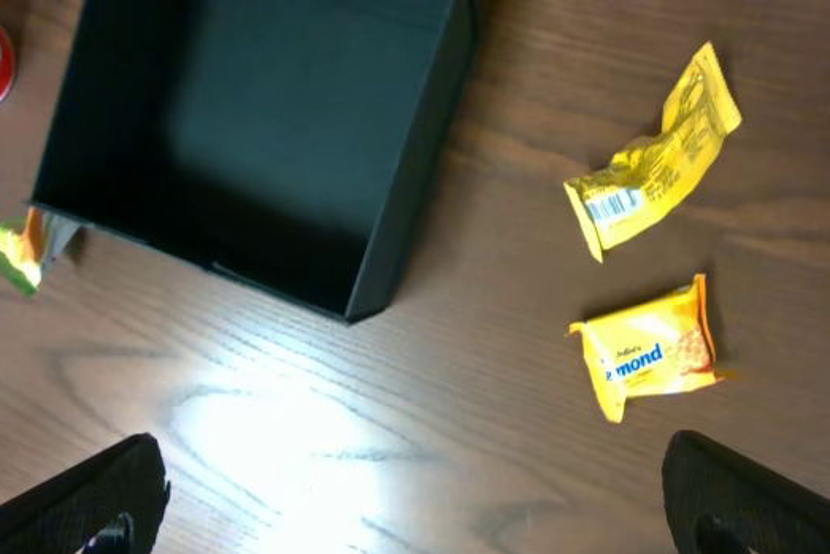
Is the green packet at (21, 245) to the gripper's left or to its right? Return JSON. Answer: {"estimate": "left"}
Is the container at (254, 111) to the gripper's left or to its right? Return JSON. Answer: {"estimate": "left"}
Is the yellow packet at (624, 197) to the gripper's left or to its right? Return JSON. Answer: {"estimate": "right"}
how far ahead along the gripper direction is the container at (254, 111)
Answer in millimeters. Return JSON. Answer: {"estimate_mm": 283}
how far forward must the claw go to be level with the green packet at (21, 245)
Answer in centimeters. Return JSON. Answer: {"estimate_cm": 23.5}
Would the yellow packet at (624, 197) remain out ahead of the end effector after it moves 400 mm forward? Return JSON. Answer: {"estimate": false}
